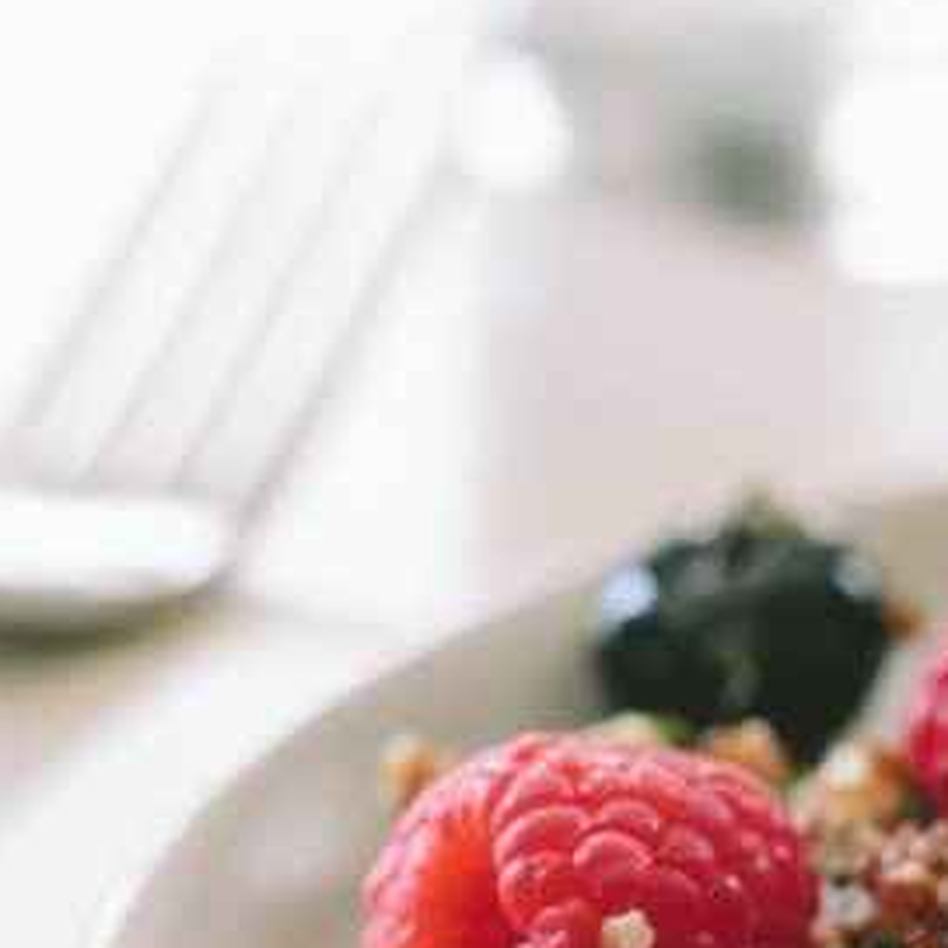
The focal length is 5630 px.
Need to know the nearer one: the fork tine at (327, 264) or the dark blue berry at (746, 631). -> dark blue berry
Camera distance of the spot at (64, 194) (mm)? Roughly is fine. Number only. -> 424
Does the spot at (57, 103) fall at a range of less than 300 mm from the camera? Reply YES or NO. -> NO
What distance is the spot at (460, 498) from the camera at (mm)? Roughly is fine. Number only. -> 372
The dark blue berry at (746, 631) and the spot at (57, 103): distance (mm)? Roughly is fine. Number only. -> 161
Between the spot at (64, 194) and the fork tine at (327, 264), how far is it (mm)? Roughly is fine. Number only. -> 50
